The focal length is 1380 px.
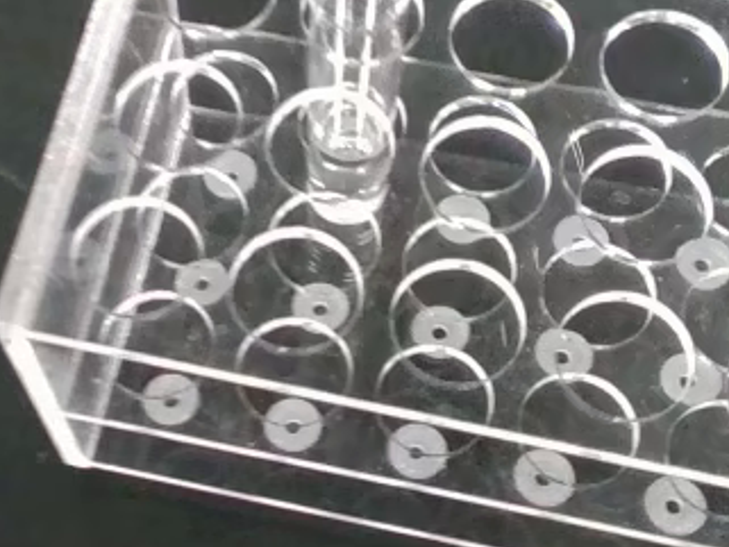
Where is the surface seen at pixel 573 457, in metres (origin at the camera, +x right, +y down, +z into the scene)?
(0.039, 0.035, 0.265)

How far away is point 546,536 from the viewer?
0.260 m

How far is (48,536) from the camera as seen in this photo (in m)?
0.256

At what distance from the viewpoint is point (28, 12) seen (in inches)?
11.96

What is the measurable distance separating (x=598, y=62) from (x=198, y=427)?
0.333 feet

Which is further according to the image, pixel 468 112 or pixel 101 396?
pixel 101 396

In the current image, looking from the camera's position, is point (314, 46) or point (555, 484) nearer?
point (314, 46)

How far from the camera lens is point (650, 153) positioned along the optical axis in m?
0.226

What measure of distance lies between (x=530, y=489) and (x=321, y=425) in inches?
1.60

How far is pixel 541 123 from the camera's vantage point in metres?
0.222

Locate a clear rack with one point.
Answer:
[530, 330]

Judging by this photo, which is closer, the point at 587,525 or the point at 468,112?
the point at 468,112

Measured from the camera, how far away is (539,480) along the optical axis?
0.860ft

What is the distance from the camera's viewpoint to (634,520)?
260 millimetres

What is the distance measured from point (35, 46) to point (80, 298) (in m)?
0.107

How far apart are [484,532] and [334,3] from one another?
0.346ft

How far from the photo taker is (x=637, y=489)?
262 mm

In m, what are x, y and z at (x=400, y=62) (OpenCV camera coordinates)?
(0.006, -0.034, 0.222)
